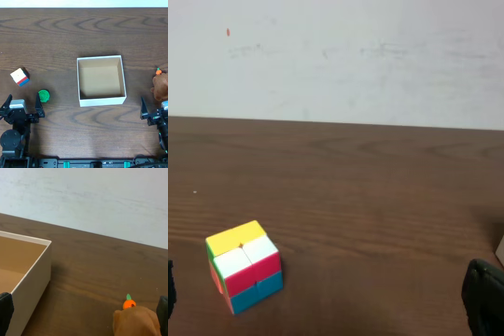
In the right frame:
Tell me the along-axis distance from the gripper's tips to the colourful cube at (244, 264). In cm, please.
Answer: ~11.2cm
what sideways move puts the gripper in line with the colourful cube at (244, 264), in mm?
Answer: Left 56mm
